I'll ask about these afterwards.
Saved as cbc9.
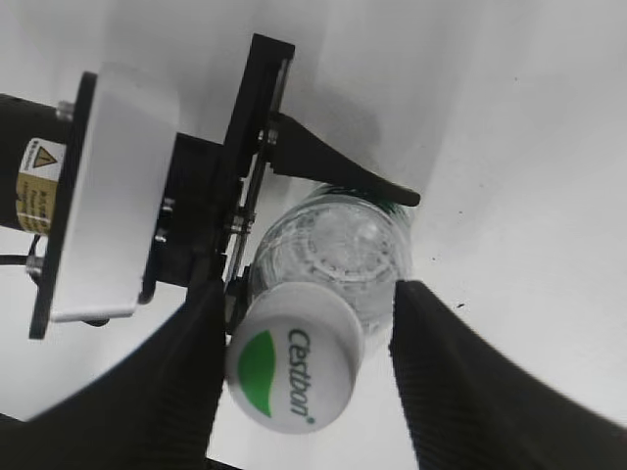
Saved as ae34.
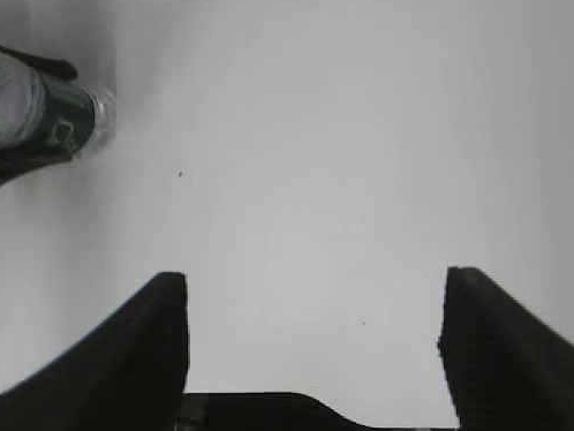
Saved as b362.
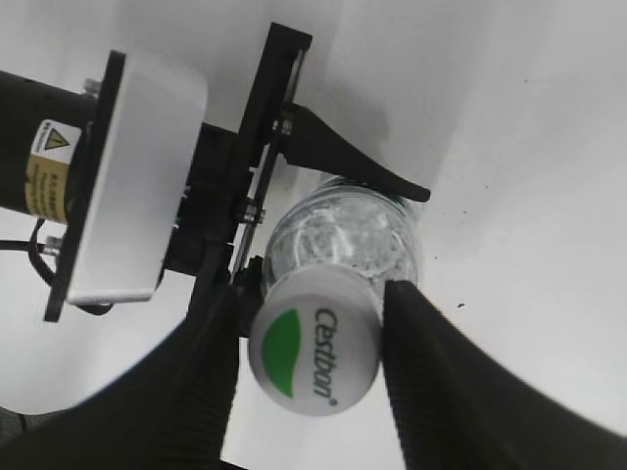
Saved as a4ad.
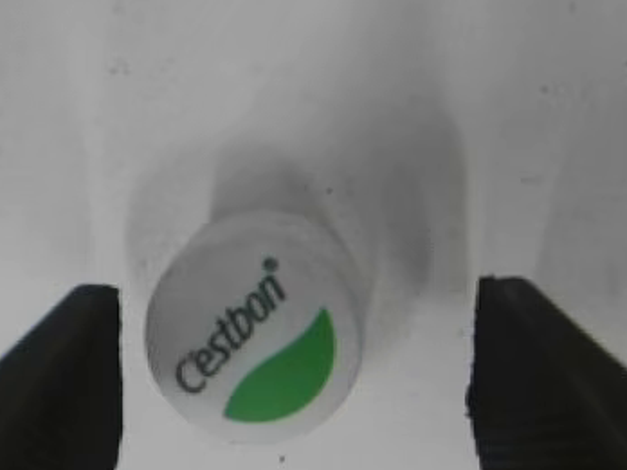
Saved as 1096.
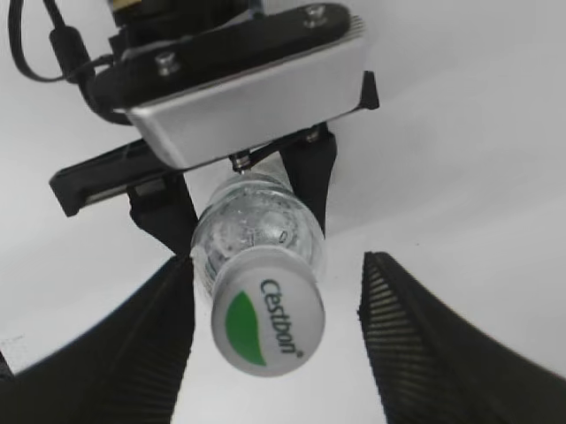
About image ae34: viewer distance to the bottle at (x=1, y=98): 33.2 centimeters
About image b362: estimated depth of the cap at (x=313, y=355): 10.8 centimeters
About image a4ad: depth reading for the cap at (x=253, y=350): 12.1 centimeters
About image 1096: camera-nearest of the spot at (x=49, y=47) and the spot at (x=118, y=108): the spot at (x=118, y=108)
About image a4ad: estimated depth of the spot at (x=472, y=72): 11.8 centimeters
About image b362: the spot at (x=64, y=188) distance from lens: 18.0 centimeters
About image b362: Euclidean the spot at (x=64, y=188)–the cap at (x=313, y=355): 12.5 centimeters
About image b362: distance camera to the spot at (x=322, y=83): 26.0 centimeters
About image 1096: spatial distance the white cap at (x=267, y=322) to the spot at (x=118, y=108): 6.8 centimeters
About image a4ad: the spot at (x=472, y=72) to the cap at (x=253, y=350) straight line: 4.8 centimeters
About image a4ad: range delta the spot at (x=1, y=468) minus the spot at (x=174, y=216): -5.0 centimeters
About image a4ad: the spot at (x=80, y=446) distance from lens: 10.2 centimeters
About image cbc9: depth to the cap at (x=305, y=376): 10.4 centimeters
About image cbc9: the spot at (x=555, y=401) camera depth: 7.1 centimeters
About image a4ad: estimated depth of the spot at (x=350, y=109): 12.1 centimeters
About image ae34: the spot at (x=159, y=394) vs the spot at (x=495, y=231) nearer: the spot at (x=159, y=394)
